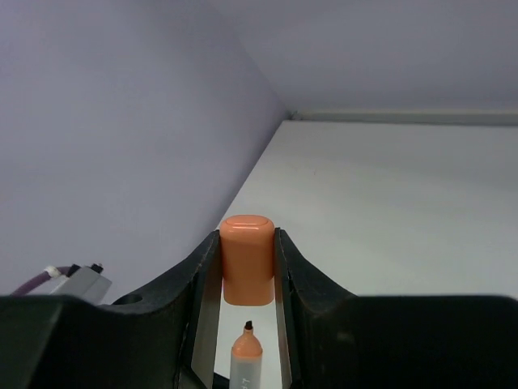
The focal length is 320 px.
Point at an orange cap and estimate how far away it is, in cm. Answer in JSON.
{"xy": [247, 234], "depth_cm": 13.4}
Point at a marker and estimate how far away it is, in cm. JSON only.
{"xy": [247, 350], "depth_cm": 23.1}
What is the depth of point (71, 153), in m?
0.54
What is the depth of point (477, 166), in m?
0.47
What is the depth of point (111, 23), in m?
0.53
